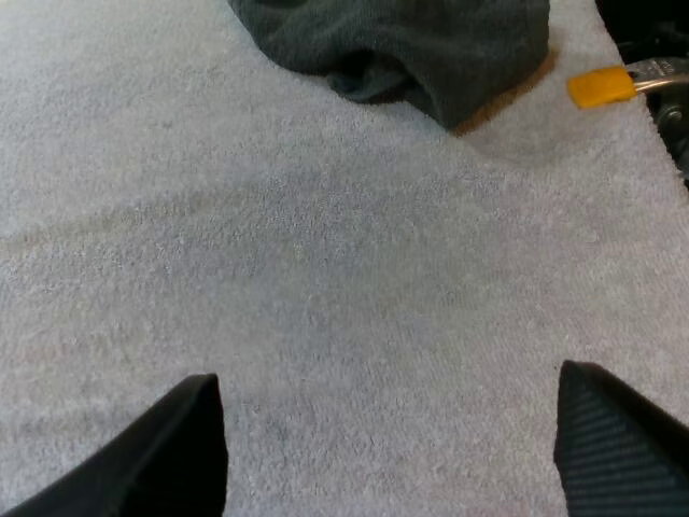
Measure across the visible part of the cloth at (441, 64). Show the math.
Actual span ≈ 18.0 cm
Endpoints: (279, 64), (539, 64)
Span in pixels = 539 − 279 = 260 px
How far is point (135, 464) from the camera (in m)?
0.081
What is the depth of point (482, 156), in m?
0.381
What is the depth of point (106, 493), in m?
0.074
